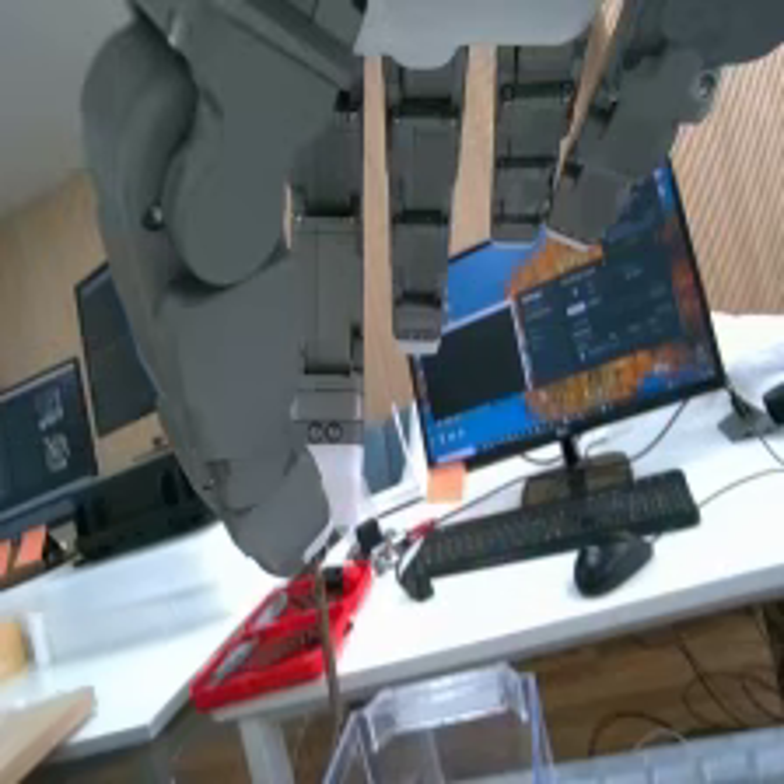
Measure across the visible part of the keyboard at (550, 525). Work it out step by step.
Actual size ≈ 42.1 cm
Opposite edges: (422, 551), (689, 498)
Apparent size = √((689 - 422)² + (551 - 498)²) = 272 px
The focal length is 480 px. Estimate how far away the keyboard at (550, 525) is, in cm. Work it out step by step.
Depth = focal length × actual size / apparent size = 480 × 42.1 / 272 = 74.3 cm
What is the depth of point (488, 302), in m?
0.957
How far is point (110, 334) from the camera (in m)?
1.265
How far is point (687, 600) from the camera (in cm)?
51.4
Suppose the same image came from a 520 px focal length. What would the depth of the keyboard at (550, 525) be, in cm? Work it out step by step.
Depth = focal length × actual size / apparent size = 520 × 42.1 / 272 = 80.5 cm
